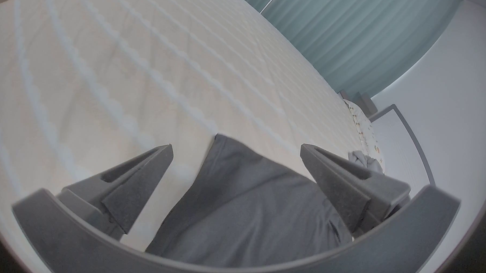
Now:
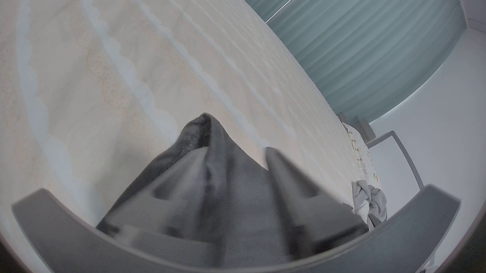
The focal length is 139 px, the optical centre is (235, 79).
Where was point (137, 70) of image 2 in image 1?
[175, 87]
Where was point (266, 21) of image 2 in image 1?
[260, 11]
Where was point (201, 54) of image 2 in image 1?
[209, 66]
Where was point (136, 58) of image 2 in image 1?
[172, 79]
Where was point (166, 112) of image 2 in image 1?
[197, 107]
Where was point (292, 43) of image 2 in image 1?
[288, 29]
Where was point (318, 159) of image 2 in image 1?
[307, 131]
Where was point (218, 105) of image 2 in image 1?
[225, 99]
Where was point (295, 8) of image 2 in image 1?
out of view
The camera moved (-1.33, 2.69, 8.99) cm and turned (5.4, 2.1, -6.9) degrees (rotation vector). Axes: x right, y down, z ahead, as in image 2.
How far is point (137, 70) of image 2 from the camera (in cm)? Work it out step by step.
Match in image 1: (175, 87)
Lens distortion: too large to triangulate
Estimated depth ≈ 10.8 cm
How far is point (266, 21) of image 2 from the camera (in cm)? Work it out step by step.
Match in image 1: (260, 11)
Lens distortion: too large to triangulate
Estimated depth ≈ 124.7 cm
